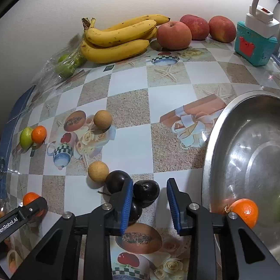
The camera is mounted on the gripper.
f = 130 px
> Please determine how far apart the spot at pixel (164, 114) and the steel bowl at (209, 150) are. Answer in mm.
Approx. 79 millimetres.
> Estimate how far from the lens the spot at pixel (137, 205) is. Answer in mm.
Approx. 115 millimetres.
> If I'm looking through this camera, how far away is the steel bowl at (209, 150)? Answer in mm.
Approx. 103 millimetres.
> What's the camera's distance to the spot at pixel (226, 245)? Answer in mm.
Approx. 42 millimetres.
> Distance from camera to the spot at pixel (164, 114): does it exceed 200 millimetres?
No.
